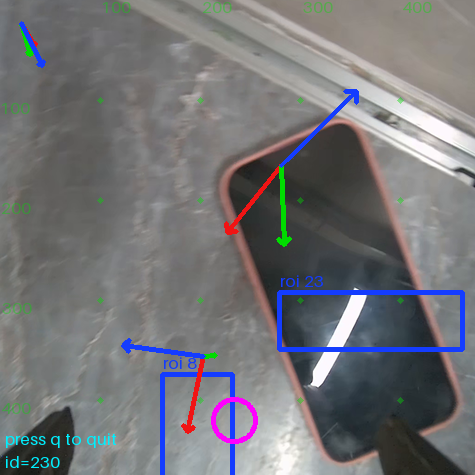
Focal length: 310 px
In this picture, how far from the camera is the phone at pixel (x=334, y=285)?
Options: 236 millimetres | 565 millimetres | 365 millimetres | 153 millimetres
153 millimetres
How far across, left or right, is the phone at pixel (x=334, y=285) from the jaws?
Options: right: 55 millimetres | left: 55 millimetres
right: 55 millimetres
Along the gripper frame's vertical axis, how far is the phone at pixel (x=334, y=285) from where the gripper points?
up: 4 millimetres
